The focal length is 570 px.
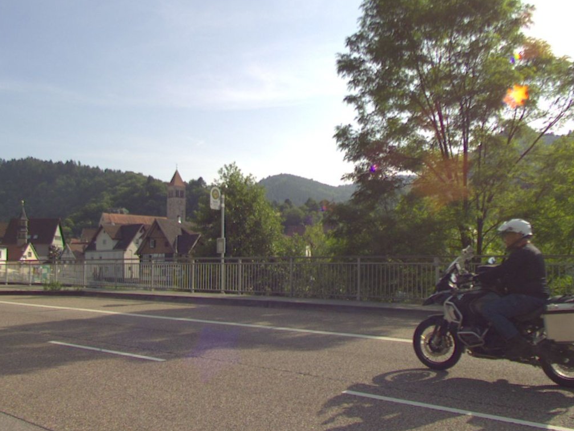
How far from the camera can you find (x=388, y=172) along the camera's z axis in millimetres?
18259

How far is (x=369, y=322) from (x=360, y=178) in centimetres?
770

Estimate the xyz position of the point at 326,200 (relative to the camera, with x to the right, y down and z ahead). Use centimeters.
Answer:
(123, -45, 1791)

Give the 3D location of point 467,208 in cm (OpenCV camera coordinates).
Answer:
(479, -15, 1539)

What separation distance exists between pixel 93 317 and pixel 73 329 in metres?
2.35

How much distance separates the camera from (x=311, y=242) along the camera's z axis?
26.5m

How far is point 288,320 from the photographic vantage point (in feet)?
40.6

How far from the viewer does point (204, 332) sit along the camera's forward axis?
1044cm

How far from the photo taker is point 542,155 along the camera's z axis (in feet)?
67.2

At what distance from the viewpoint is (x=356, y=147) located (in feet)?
60.7

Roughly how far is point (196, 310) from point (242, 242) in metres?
12.9

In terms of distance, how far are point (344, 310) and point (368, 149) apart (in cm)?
581

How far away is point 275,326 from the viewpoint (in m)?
11.3

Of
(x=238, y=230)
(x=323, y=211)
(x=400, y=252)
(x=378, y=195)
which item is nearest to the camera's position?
(x=400, y=252)

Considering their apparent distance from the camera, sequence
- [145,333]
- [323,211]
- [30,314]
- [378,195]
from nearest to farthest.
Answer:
[145,333] → [30,314] → [323,211] → [378,195]

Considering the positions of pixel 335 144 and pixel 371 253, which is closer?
pixel 371 253

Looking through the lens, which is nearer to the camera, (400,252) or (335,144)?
(400,252)

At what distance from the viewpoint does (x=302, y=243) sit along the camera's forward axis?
27.7 metres

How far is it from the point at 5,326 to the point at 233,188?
14818mm

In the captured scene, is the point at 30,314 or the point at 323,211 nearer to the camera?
the point at 30,314

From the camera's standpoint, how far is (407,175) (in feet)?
63.3

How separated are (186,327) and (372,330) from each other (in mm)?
3632

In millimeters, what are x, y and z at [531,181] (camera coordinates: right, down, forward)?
(7812, -1038, 18670)
